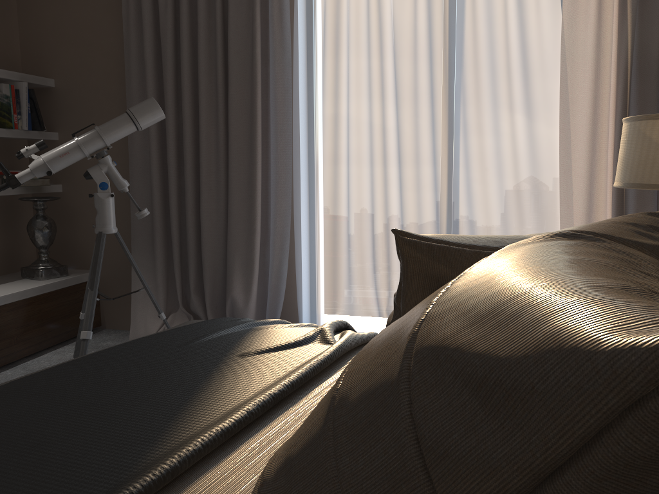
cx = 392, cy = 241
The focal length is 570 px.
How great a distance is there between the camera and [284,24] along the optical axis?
3.12 m

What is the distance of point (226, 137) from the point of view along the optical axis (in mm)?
3218

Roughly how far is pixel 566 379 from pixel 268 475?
0.36 meters

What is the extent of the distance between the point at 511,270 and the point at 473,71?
2716mm

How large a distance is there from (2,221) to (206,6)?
71.8 inches

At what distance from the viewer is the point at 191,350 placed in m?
1.38

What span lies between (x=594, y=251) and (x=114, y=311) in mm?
3764

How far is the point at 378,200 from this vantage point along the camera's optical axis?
10.3 feet

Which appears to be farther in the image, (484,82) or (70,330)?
(70,330)

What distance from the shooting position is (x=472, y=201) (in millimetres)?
3090

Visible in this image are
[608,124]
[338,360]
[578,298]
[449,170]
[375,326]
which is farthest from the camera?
[375,326]

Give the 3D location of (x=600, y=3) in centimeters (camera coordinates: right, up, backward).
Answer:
(104, 118, -281)

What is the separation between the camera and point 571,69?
113 inches

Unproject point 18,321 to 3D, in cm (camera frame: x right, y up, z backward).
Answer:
(-201, -43, -305)

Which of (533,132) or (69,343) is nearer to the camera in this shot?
(533,132)

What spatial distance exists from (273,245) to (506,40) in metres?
1.68

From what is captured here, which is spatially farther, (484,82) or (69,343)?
(69,343)

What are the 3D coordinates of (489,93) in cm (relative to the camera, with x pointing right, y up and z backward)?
(52, 79, -302)

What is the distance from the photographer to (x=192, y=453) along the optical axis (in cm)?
86

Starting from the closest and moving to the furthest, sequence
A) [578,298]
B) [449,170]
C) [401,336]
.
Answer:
[578,298]
[401,336]
[449,170]

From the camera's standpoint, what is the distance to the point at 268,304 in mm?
3262

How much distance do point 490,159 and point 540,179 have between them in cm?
29

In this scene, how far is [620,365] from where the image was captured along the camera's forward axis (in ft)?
0.87
